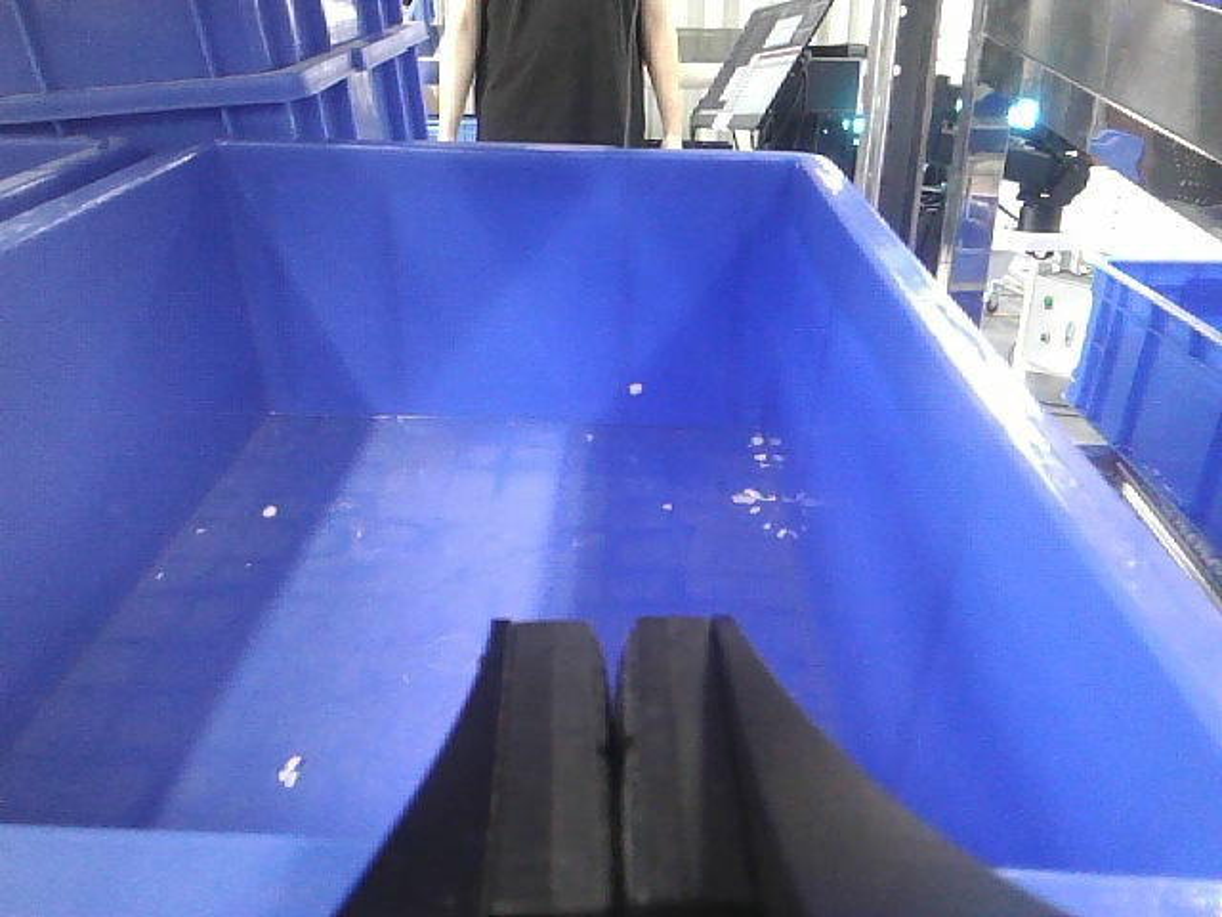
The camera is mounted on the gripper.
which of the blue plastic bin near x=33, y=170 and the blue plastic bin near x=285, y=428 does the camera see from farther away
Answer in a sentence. The blue plastic bin near x=285, y=428 sits farther back.
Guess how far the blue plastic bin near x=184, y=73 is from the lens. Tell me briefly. About 530mm.
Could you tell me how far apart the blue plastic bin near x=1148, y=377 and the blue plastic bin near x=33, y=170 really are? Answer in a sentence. My estimate is 931mm.
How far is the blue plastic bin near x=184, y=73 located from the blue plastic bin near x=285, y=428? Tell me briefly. Around 206mm.
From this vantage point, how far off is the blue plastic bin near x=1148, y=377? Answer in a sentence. Its depth is about 930mm.
